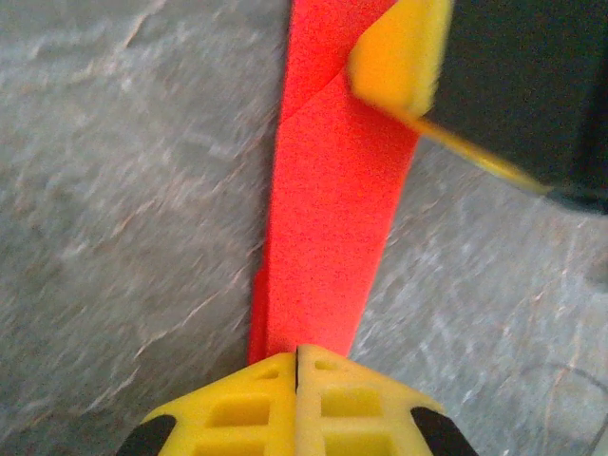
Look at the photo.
the folded paper near <332, 190> distance to camera - 11.3 cm
the point at <248, 109> depth - 9.7 cm
the point at <153, 58> camera distance - 8.2 cm
distance between the folded paper near <332, 190> and the point at <328, 81> - 3.3 cm
front-most of the point at <286, 39>, the point at <125, 80> - The point at <125, 80>
the point at <496, 365> camera distance - 18.4 cm
the point at <328, 81> depth value - 11.2 cm
camera depth of the point at <309, 145> - 10.8 cm
